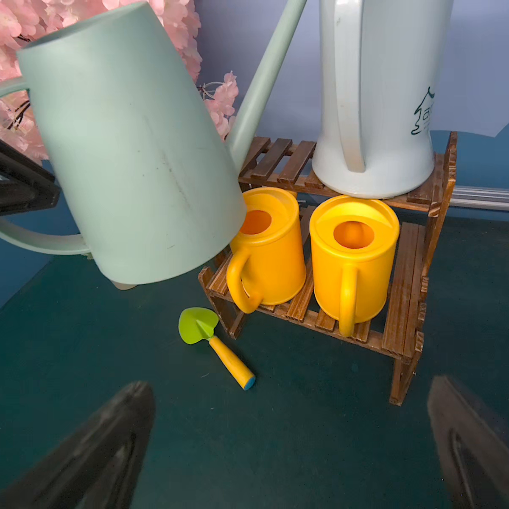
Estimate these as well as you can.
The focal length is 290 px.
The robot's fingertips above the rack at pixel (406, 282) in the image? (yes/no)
No.
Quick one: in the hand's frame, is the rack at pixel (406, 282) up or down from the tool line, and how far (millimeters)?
The gripper should go 130 millimeters down.
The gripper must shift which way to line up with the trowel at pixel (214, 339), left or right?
Left, no doubt.
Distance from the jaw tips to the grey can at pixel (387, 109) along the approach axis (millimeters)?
Estimated 225 millimeters.
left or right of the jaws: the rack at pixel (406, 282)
For the rack at pixel (406, 282), it's right.
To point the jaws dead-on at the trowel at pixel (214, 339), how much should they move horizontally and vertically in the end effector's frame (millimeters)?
It's 116 millimeters left and 286 millimeters down.
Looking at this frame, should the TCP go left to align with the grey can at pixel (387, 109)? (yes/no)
no
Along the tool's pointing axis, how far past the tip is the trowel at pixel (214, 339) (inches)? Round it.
13 inches forward.
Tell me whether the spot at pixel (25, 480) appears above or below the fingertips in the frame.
The spot at pixel (25, 480) appears below the fingertips in the frame.
